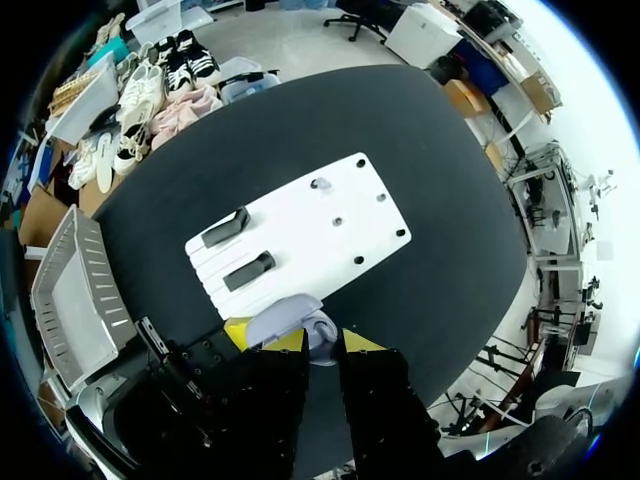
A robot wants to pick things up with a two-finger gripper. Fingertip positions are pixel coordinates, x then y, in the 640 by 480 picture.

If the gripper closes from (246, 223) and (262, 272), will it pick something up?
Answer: No

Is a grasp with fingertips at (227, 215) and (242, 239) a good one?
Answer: Yes

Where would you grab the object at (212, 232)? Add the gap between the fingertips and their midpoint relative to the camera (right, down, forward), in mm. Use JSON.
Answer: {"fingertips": [[222, 216], [236, 244]], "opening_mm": 43, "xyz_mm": [-122, -26, 250]}

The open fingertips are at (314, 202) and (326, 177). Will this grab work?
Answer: Yes

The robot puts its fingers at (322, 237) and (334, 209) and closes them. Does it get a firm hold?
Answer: No

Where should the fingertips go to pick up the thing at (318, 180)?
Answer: [[314, 204], [324, 174]]

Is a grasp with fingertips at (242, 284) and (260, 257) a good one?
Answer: No

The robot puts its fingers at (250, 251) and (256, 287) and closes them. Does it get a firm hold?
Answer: Yes

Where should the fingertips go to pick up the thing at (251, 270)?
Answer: [[242, 256], [259, 285]]

